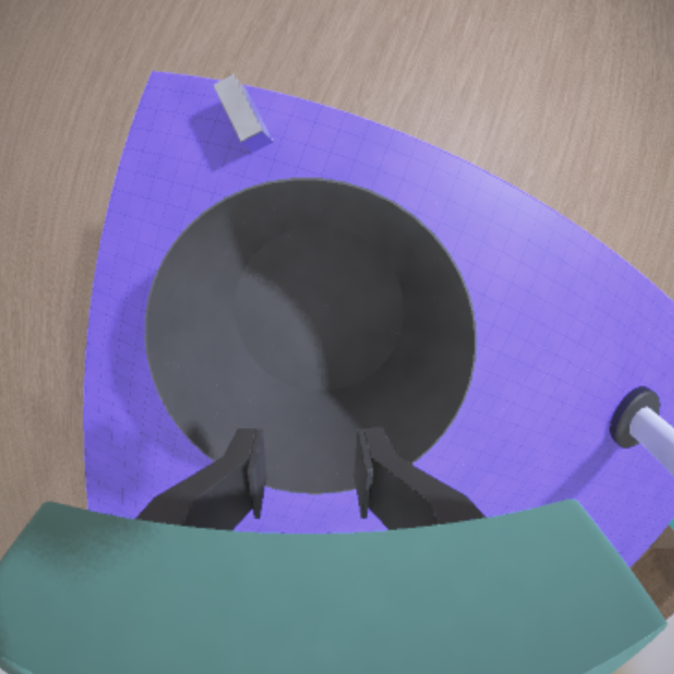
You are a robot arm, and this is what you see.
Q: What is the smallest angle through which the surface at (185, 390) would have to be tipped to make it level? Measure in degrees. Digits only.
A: 83
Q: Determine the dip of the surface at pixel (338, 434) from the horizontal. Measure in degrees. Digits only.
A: 76
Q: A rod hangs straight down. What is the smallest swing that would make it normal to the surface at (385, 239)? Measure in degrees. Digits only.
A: 72
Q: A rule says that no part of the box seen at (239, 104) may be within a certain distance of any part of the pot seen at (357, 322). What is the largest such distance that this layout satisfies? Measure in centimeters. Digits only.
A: 7
